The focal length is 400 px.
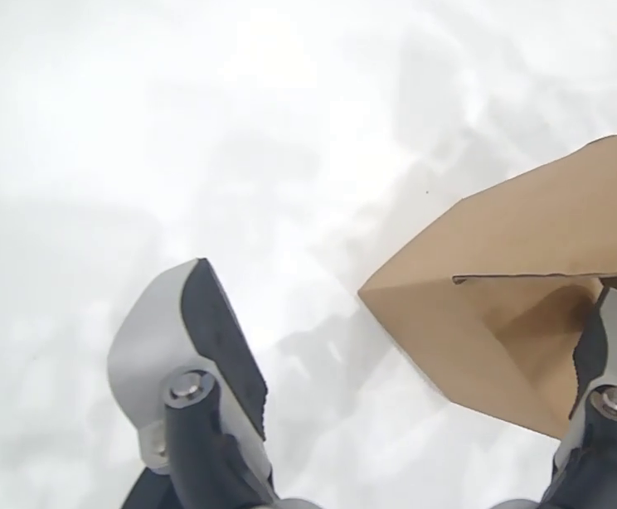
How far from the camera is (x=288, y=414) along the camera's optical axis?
17.3cm

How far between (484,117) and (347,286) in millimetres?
132

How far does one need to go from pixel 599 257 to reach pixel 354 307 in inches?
5.01

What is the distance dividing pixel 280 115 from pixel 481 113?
11.7cm

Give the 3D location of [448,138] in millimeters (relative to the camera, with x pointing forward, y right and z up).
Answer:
(211, 76, 65)

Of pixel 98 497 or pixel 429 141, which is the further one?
pixel 429 141

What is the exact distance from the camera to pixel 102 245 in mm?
165

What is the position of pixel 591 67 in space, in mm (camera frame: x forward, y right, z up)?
(252, 201, 138)

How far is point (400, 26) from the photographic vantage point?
8.30 inches

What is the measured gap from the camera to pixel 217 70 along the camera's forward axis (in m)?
0.18

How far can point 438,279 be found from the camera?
0.388 feet

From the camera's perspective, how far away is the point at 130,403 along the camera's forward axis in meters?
0.09

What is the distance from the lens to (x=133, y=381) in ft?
0.28

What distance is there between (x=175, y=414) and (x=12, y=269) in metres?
0.12

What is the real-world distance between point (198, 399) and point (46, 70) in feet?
0.49

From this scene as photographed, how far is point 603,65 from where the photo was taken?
10.06 inches

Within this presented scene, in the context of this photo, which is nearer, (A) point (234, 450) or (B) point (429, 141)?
(A) point (234, 450)

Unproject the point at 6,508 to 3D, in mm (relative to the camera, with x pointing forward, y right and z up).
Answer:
(147, -102, -86)

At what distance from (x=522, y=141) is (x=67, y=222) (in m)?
0.23

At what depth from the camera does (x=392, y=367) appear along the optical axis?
187 mm

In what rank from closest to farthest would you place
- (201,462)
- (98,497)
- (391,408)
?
(201,462) → (98,497) → (391,408)

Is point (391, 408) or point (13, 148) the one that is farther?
point (391, 408)

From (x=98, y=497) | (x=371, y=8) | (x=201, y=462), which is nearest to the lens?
(x=201, y=462)
